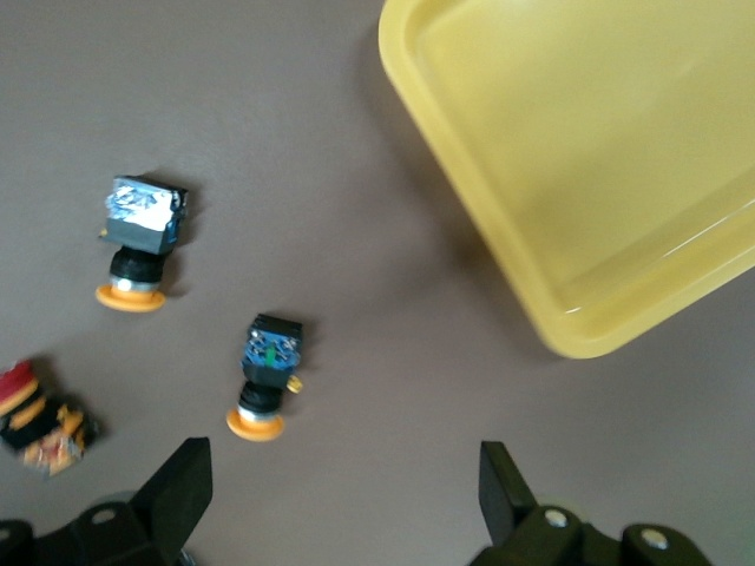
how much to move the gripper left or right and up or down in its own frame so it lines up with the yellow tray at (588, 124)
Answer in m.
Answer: The sideways and vertical offset from the gripper's axis to the yellow tray at (588, 124) is 0.147 meters right and 0.148 meters up.
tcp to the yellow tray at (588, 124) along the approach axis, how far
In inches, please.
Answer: About 5.8 inches.
